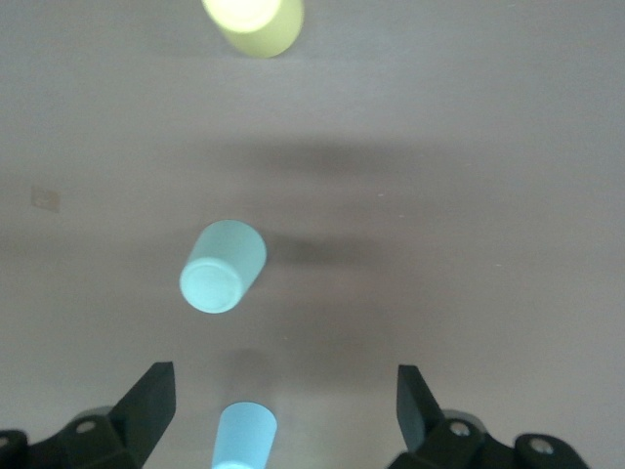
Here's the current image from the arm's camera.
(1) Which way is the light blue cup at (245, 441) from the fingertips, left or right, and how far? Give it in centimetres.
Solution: 6.8 centimetres to the left
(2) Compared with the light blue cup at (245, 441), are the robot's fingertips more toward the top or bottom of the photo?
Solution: top
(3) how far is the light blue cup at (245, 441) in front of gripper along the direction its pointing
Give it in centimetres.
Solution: 25.6 centimetres
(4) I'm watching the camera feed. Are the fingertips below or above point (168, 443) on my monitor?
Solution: above
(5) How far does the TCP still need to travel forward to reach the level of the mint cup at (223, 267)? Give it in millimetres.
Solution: 166 millimetres
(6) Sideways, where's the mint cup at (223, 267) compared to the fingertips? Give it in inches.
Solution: 2.6 inches to the left
